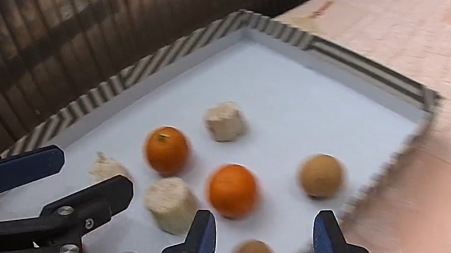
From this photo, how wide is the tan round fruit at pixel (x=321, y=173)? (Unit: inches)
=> 1.1 inches
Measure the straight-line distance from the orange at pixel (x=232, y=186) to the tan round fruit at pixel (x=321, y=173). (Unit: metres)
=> 0.052 metres
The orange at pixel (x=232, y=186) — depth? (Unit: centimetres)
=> 17.9 centimetres
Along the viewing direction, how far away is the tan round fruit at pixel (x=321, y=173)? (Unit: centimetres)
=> 18.0 centimetres
